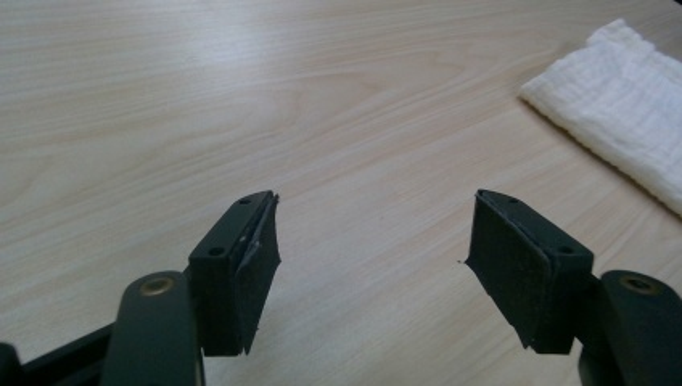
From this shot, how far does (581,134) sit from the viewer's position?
0.24m

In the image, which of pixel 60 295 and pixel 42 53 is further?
pixel 42 53

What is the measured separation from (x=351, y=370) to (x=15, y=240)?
0.14 m

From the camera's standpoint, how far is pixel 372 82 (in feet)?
0.76

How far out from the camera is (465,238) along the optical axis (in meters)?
0.18

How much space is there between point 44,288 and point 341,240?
116mm

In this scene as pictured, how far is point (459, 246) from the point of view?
175 mm

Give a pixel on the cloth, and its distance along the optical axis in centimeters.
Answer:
(618, 103), 26.4 centimeters

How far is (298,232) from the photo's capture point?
16.1 centimetres

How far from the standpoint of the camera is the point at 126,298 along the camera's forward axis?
6.4 cm

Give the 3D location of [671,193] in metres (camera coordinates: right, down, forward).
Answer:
(0.212, 0.000, 0.222)

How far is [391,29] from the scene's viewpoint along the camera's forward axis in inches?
10.69

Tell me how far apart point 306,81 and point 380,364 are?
0.16 meters

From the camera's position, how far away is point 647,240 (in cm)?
20.5

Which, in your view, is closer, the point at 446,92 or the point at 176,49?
the point at 176,49

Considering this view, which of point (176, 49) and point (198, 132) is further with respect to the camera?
point (176, 49)

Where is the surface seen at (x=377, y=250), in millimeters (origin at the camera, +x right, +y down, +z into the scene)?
(17, 27, 164)

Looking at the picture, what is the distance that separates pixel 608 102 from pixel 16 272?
0.36 m
